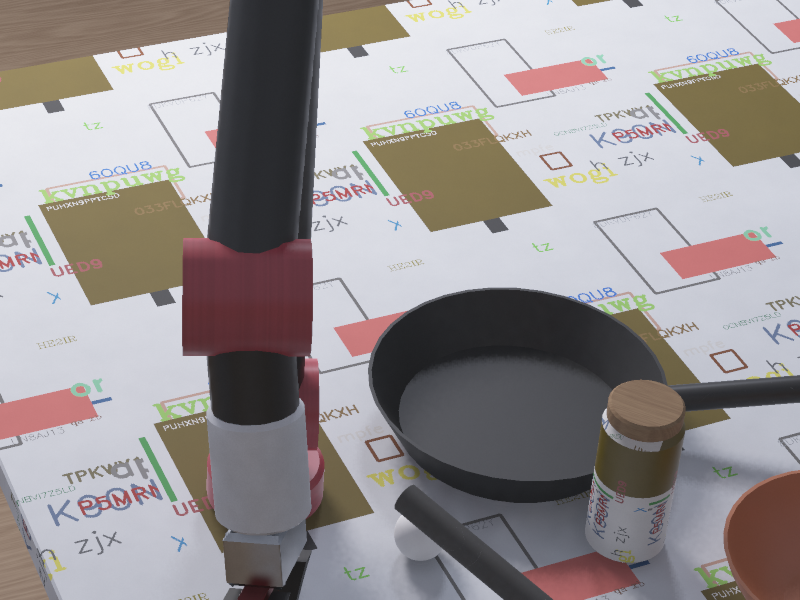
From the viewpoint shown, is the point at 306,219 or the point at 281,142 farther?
the point at 306,219

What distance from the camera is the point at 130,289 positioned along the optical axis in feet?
6.065

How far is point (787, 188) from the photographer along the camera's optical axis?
79.95 inches

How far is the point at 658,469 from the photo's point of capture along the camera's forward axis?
5.107ft

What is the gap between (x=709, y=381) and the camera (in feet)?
5.894

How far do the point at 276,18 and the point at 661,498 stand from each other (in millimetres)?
523

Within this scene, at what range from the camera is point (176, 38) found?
12.484 ft

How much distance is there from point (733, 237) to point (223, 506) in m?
0.815

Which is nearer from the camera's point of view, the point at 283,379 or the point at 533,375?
the point at 283,379

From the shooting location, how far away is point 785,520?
162.9 centimetres

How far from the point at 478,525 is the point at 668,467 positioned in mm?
165

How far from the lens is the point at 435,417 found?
5.686ft

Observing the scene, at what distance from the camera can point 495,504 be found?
1662mm

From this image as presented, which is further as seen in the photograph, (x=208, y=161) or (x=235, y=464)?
(x=208, y=161)

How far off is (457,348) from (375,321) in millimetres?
79

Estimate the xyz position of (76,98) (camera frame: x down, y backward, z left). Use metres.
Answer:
(-0.195, -2.081, 0.313)

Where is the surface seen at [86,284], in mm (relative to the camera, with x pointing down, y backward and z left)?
(-13, -1850, 270)
